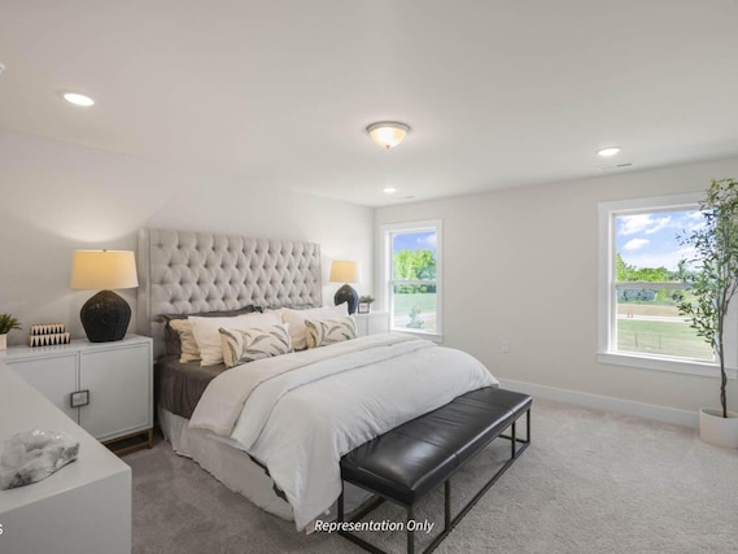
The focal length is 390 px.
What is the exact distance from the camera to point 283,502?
213 centimetres

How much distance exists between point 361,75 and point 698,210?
335 cm

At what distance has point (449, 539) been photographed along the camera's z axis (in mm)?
1967

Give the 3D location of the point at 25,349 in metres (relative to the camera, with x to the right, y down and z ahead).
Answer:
(-2.27, 0.48, 2.64)

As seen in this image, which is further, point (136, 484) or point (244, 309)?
point (244, 309)

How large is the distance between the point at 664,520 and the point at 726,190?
99.2 inches

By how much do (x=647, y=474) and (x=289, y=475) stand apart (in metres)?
2.39

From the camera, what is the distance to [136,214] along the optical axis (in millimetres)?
3386

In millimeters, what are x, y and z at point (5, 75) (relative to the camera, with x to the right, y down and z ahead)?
(-1836, -1017, 2021)

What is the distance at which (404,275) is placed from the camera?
5595mm

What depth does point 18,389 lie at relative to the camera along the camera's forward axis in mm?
1546

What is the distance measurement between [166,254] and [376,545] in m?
2.74

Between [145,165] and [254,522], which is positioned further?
[145,165]

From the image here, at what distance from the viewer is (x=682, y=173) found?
3.47 meters

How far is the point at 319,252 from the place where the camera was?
485 cm

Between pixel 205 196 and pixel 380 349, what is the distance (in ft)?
7.50

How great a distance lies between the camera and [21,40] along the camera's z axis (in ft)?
5.63

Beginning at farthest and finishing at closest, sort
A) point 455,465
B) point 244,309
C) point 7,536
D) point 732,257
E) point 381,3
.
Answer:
point 244,309, point 732,257, point 455,465, point 381,3, point 7,536

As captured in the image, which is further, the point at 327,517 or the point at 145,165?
the point at 145,165

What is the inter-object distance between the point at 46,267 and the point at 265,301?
1.80m

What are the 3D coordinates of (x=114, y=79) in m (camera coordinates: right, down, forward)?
(-1.31, -1.02, 2.06)

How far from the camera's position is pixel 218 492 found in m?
2.41

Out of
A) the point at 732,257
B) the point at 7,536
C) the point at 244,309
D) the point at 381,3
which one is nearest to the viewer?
the point at 7,536
